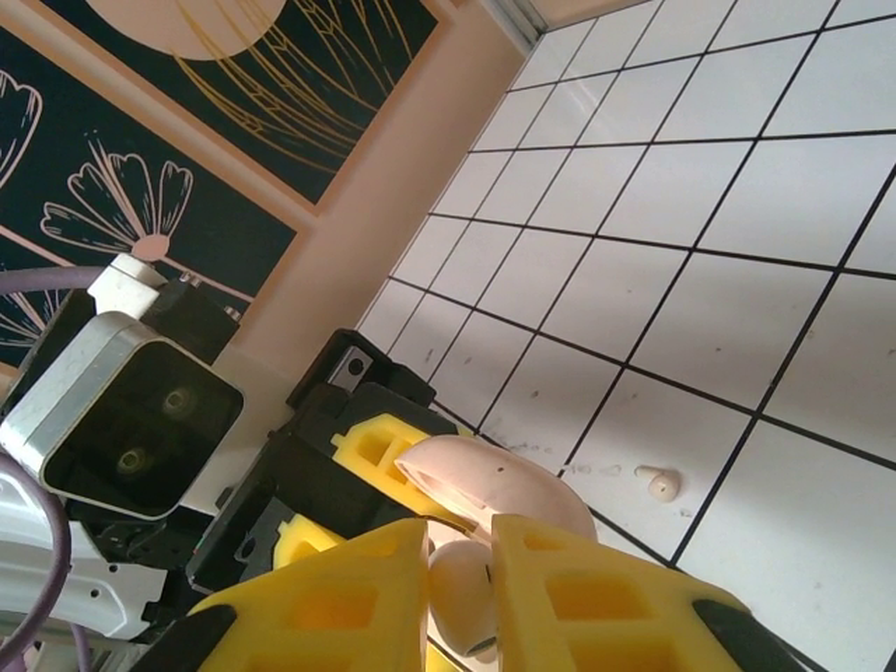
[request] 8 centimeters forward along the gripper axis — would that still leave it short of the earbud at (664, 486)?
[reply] Yes
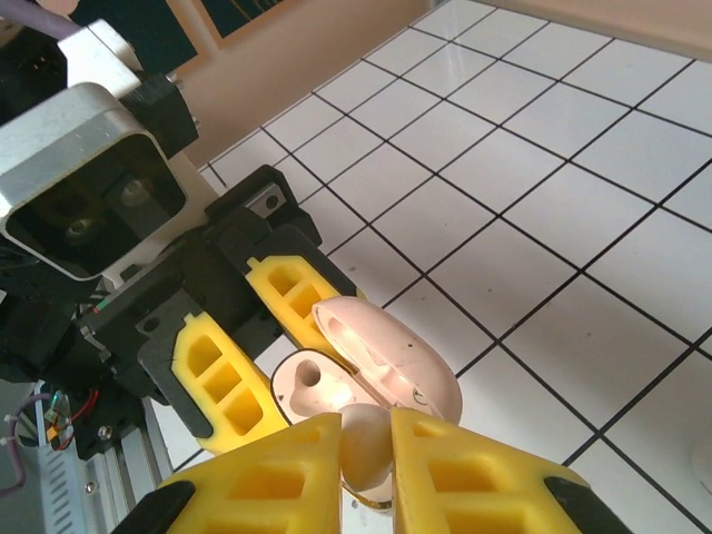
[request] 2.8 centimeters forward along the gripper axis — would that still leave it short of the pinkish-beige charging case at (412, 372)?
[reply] No
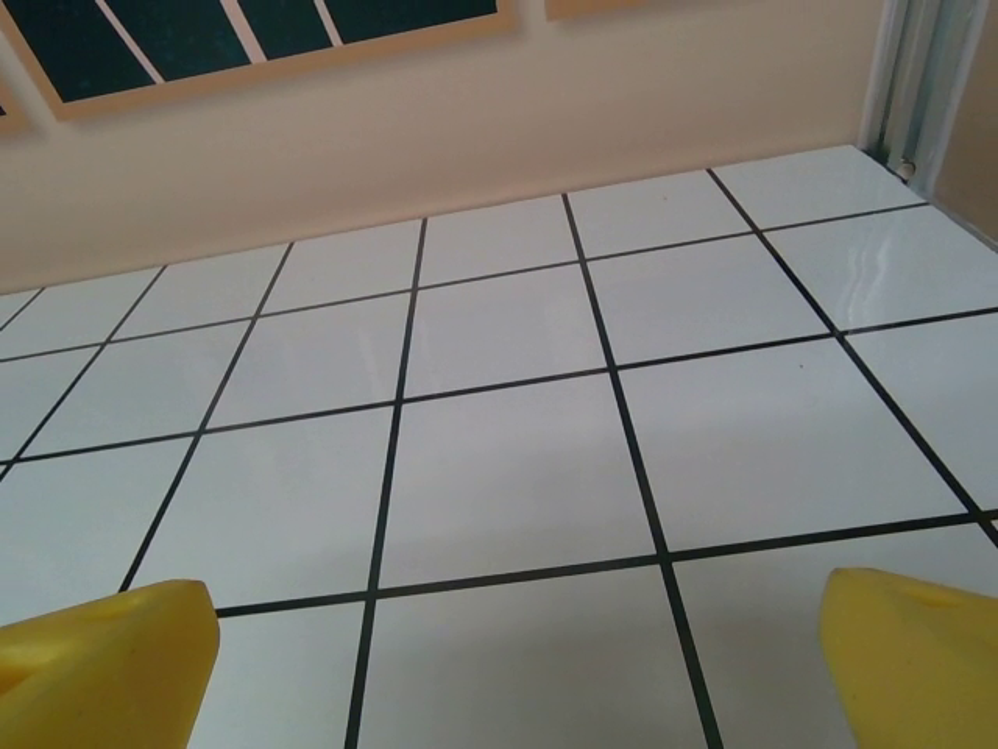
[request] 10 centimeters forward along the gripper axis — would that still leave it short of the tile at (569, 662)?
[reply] No
